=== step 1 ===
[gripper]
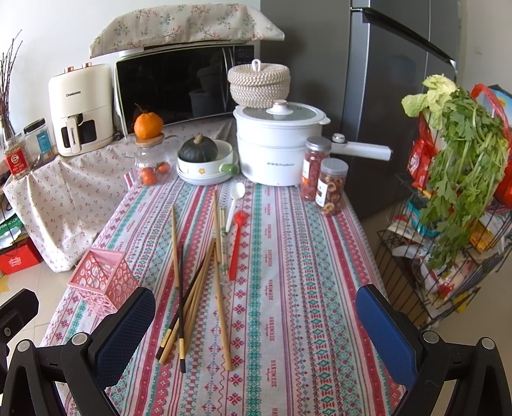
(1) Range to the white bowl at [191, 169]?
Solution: 57.9 cm from the camera.
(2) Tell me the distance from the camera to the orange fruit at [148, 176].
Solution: 61.1 cm or so.
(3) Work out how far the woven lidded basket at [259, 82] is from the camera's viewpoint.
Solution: 51.8 cm from the camera.
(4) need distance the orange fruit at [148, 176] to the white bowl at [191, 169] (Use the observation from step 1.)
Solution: About 14.2 cm, straight-line.
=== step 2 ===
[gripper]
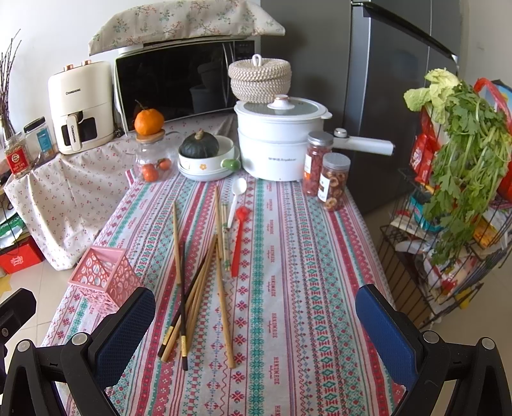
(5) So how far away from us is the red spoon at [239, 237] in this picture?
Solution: Approximately 46.3 cm.
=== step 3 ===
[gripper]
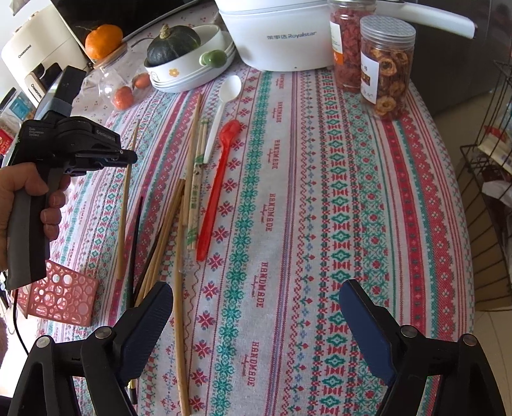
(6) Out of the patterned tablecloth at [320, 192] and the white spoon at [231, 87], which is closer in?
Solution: The patterned tablecloth, it seems.
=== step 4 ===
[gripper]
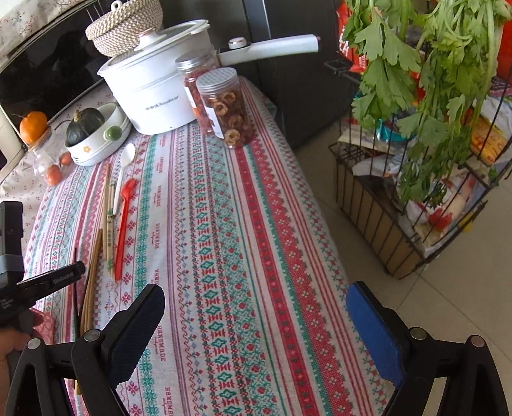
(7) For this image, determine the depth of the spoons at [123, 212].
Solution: 33.6 cm from the camera.
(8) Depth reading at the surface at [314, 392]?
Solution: Approximately 16.1 cm.
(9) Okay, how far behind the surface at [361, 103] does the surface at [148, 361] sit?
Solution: 5.3 cm more distance.
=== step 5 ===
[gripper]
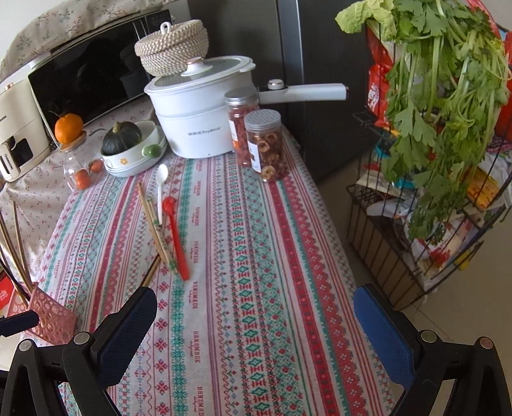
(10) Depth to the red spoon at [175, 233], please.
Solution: The red spoon at [175, 233] sits about 37.2 cm away.
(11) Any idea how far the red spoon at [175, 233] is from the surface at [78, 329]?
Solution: Straight line: 24.1 cm.
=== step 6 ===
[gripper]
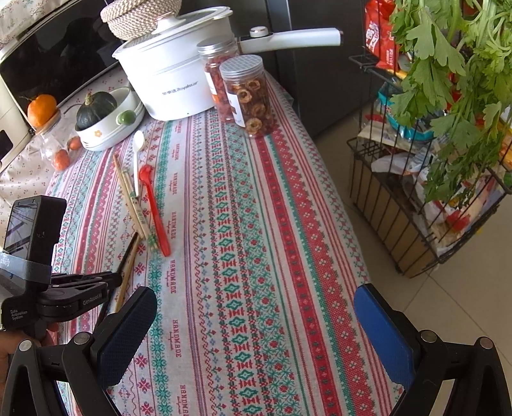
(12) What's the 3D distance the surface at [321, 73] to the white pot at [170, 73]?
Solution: Close to 43.2 cm.
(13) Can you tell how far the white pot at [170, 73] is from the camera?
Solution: The camera is 32.2 cm from the white pot at [170, 73].
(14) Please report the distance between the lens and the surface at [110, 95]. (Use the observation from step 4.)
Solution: 56.1 cm, roughly.
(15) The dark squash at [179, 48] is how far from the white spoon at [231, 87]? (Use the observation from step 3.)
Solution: Around 12.6 cm, point to point.
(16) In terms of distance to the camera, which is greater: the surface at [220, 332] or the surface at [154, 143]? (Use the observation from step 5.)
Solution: The surface at [154, 143] lies farther out.
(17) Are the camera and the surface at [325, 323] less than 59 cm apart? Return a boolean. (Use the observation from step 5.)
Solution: true
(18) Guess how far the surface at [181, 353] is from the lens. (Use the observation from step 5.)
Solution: 24.1 cm, roughly.
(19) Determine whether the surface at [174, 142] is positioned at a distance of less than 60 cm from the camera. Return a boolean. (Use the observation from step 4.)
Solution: true
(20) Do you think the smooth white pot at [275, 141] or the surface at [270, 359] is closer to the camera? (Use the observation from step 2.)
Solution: The surface at [270, 359] is nearer the lens.
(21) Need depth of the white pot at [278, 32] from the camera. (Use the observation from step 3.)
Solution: About 24.4 cm.
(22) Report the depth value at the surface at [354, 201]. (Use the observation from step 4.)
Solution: It's roughly 48.5 cm from the lens.
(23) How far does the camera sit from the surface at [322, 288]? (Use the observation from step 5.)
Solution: Depth: 27.2 cm.
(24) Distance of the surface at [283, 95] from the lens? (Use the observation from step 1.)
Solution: The depth is 57.9 cm.
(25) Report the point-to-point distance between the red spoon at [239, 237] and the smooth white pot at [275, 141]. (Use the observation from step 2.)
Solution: I'd say 23.4 cm.
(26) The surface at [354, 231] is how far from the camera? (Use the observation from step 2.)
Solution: 46.5 cm, roughly.
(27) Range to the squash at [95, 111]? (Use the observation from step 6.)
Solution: Maybe 36.7 cm.
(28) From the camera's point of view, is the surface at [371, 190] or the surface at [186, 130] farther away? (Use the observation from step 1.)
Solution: Probably the surface at [371, 190].
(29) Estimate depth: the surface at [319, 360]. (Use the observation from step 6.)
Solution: About 17.5 cm.
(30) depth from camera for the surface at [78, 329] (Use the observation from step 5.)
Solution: 26.0 cm, roughly.
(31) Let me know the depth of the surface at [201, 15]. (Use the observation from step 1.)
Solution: Around 49.8 cm.
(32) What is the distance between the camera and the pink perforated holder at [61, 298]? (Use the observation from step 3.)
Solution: Approximately 18.9 cm.
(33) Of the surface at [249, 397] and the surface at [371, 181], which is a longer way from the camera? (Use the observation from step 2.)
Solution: The surface at [371, 181] is the more distant one.
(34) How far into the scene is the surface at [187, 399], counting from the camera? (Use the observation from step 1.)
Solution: 22.5 cm.
